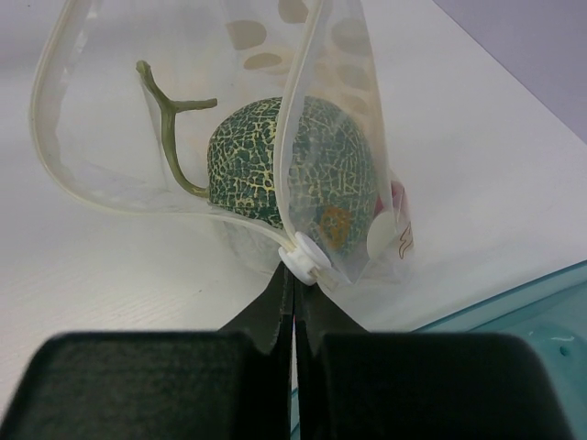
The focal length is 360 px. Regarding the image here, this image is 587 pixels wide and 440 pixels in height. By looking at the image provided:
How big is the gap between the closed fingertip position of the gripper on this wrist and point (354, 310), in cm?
17.8

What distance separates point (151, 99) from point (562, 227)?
1.490 feet

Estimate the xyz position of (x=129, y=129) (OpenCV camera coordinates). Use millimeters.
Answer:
(-163, -92, 348)

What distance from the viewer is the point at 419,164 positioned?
396 millimetres

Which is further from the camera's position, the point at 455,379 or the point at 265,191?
the point at 265,191

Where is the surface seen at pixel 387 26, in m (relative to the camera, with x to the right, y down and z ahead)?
(0.129, -0.282, 0.508)

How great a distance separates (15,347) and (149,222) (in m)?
0.136

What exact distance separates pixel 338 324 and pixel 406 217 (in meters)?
0.296

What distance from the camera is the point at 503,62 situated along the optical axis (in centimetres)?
49.2

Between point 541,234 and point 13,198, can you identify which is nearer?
point 13,198

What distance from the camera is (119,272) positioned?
11.88 inches

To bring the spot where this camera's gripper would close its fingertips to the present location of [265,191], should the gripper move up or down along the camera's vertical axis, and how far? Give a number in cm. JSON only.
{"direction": "up", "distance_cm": 3.6}

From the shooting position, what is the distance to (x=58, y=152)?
1.085 ft

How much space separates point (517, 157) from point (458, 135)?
7.4cm

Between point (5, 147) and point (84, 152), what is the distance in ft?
0.304

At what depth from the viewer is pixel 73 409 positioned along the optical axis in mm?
30

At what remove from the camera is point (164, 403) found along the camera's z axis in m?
0.030

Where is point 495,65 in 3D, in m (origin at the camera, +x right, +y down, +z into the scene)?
(0.276, -0.221, 0.495)

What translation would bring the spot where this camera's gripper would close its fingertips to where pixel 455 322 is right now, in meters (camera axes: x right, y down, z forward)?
(0.103, 0.044, 0.080)

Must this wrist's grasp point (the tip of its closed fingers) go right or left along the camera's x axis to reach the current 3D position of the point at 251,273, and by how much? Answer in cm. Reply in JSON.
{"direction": "left", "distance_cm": 3.8}

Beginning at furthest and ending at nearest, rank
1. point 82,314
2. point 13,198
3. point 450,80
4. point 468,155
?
point 450,80 > point 468,155 > point 13,198 > point 82,314

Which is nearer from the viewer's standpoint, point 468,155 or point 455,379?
point 455,379

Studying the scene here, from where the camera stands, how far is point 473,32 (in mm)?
513

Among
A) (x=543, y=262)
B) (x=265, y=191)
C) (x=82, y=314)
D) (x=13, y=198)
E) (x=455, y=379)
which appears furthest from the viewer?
(x=543, y=262)

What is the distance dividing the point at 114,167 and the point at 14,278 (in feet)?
0.396

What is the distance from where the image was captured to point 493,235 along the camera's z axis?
0.364m

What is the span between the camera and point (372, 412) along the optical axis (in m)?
0.030
